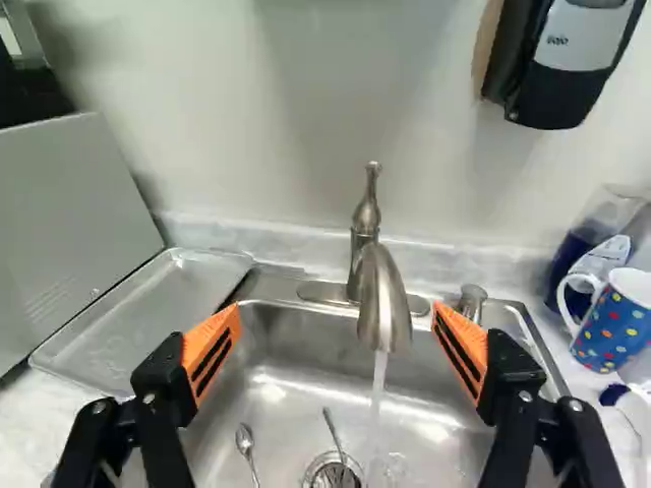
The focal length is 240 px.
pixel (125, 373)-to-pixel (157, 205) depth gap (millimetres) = 239
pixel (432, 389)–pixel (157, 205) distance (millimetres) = 752
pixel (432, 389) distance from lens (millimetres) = 476
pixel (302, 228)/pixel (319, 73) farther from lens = pixel (302, 228)
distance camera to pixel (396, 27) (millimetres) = 323
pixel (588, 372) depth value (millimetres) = 351
